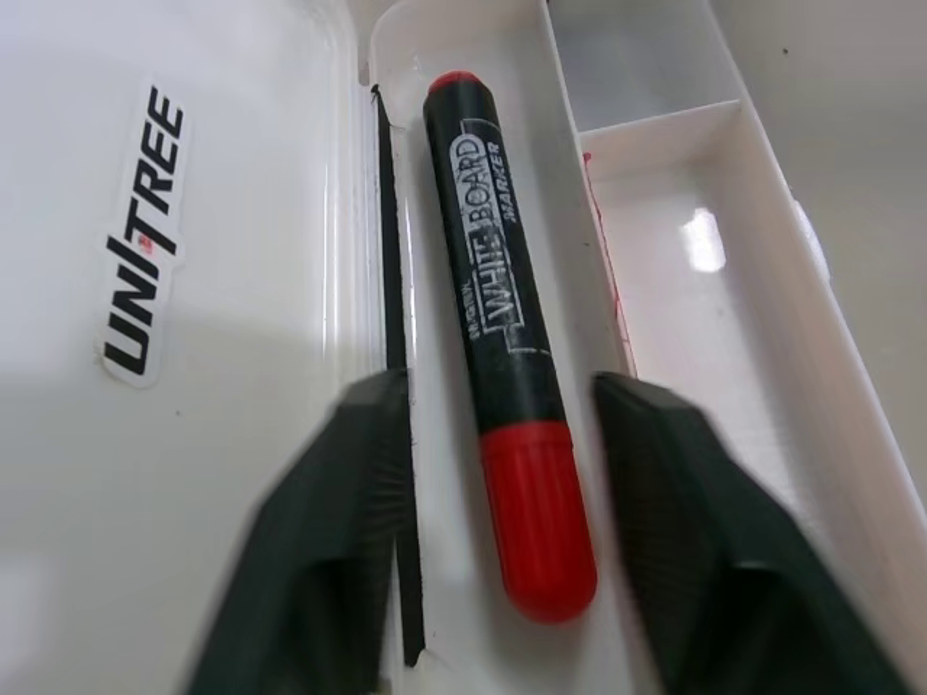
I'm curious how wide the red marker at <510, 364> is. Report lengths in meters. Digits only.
0.015
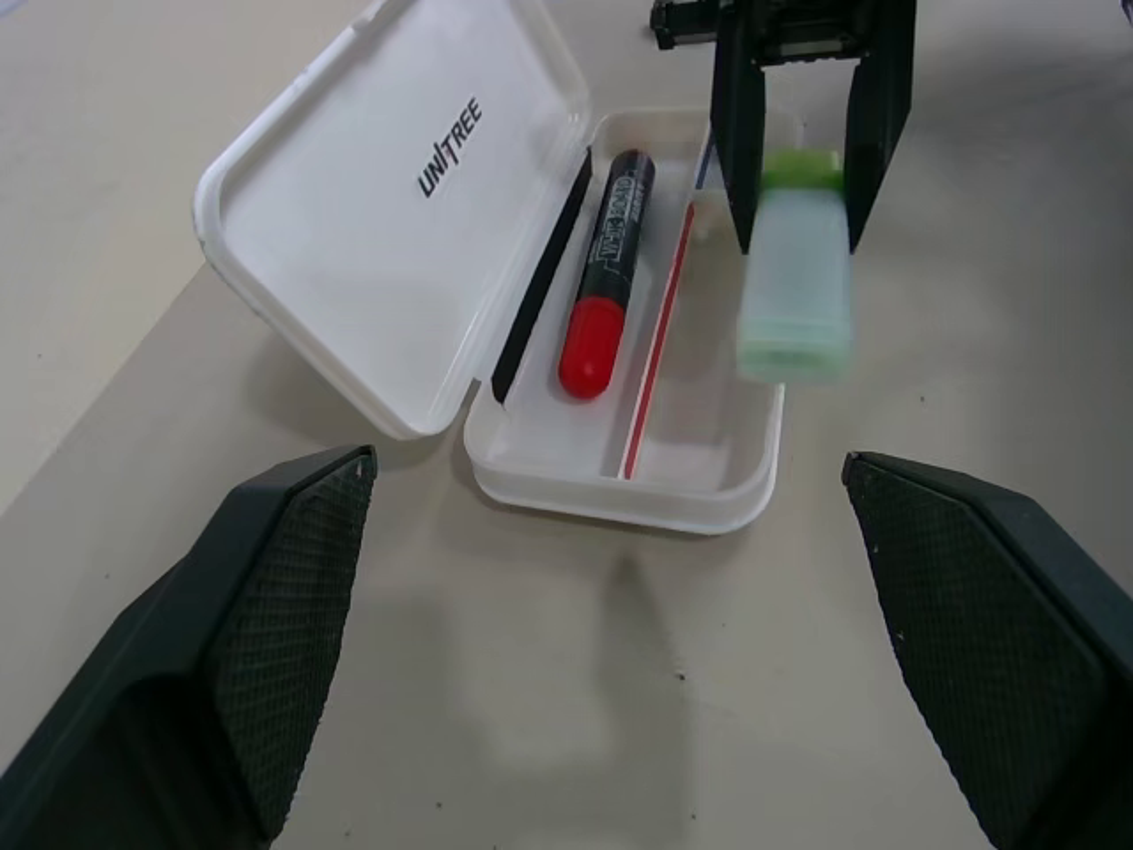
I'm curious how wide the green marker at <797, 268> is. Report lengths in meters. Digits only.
0.024
